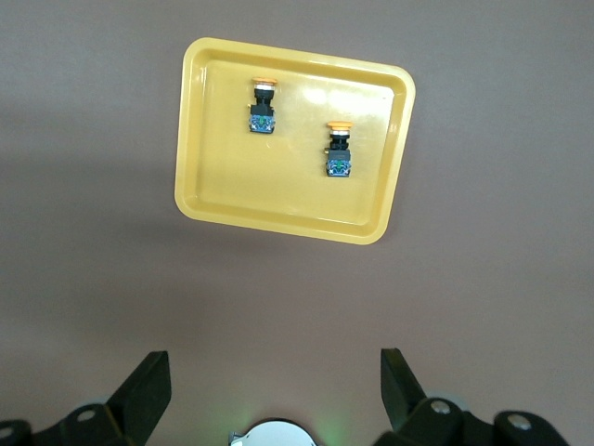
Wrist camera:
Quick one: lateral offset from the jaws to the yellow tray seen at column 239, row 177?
Estimate: 7.9 cm to the left.
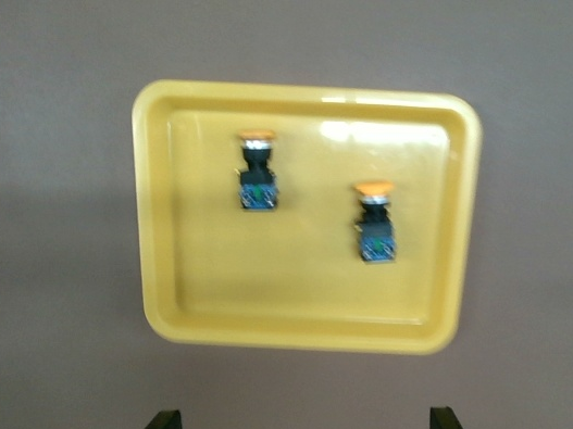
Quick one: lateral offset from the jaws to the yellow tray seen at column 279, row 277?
Estimate: 4.6 cm to the left.
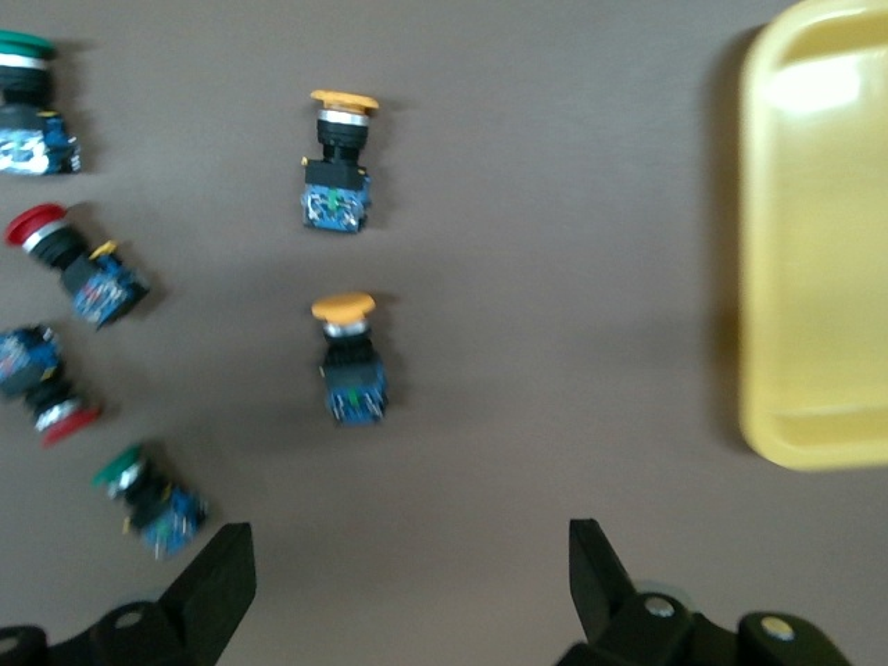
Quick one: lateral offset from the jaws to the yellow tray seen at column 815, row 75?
Estimate: 21.9 cm to the right.
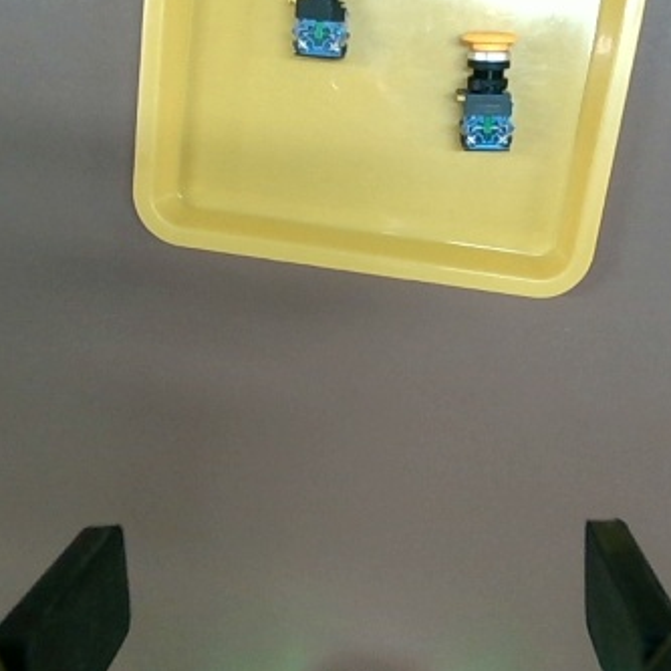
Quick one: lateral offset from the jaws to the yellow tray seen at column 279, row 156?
Estimate: 8.0 cm to the left.
